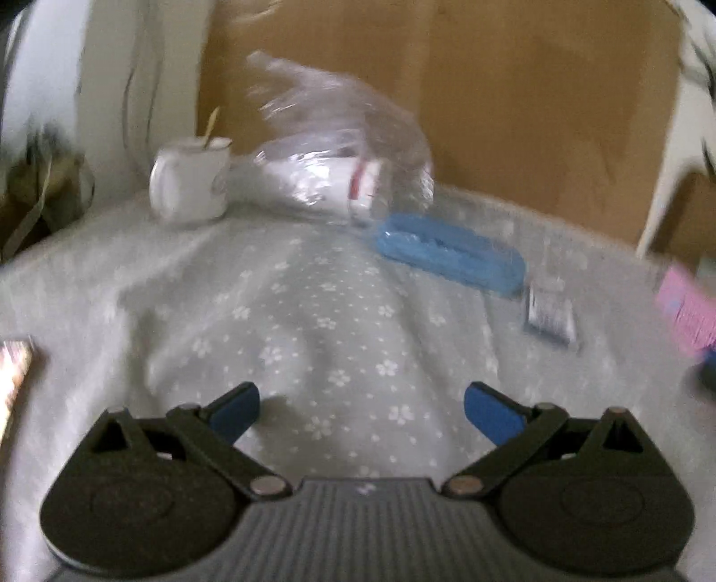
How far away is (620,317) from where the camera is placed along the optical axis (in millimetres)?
302

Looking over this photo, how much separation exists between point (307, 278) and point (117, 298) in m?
0.140

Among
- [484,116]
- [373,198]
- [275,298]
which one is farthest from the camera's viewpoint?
[484,116]

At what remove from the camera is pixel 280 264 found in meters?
0.254

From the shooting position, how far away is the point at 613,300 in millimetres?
341

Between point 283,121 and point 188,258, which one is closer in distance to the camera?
point 188,258

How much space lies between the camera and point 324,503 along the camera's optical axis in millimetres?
54

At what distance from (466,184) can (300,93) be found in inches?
10.02

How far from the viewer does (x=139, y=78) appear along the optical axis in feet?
1.221

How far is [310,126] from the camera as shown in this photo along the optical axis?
1.156 feet

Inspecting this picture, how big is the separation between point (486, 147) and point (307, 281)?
324mm

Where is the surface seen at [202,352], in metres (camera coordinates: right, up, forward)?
(-0.088, -0.024, 0.163)

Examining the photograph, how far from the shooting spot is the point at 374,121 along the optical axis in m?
0.351

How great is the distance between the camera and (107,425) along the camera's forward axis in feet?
0.228

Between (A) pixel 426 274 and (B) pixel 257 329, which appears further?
(A) pixel 426 274

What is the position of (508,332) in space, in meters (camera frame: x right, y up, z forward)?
(0.106, -0.019, 0.235)

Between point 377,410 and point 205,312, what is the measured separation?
12.1cm

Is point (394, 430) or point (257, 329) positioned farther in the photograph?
point (257, 329)

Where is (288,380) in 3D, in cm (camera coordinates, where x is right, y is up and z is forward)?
(-3.9, -3.6, 16.0)

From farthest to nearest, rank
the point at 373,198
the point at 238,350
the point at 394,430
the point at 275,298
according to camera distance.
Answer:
the point at 373,198
the point at 275,298
the point at 238,350
the point at 394,430

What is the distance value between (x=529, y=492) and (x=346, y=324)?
0.166m

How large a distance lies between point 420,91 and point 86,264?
42.8 cm

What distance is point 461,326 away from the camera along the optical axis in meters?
0.232
